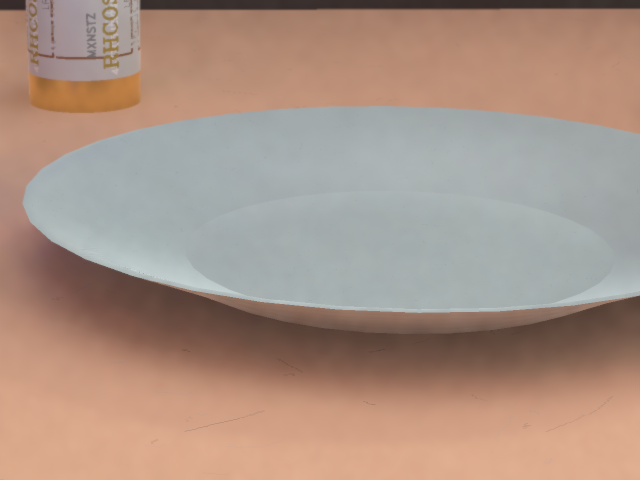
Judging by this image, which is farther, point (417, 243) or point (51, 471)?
point (417, 243)

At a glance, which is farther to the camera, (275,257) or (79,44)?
(79,44)

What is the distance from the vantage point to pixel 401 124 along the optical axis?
0.767 metres

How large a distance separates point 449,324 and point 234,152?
194 millimetres

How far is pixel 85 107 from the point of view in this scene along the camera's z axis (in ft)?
2.847

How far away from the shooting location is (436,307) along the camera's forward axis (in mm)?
600

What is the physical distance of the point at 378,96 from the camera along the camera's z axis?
2.982 ft

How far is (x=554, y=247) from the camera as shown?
2.176 feet

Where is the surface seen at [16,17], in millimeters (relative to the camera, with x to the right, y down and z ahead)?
(-175, -129, 1097)

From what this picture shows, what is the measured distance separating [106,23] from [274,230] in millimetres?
219

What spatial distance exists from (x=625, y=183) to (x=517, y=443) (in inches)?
8.84

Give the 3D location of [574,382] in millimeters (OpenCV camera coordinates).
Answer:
(74, 41, 550)

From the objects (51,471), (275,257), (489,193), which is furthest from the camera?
(489,193)

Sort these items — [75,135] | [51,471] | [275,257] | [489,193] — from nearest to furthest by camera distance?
[51,471] < [275,257] < [489,193] < [75,135]

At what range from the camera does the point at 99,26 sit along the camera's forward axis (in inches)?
33.81

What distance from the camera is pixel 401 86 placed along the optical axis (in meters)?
0.931

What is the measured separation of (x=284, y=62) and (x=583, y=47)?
0.554 feet

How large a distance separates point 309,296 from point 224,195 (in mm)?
113

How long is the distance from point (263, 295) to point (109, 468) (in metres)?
0.133

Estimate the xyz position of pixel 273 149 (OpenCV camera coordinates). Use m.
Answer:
(-0.018, -0.036, 0.747)

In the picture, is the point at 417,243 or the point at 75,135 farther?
the point at 75,135

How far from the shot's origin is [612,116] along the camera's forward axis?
2.869ft

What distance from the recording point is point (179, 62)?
0.980 m
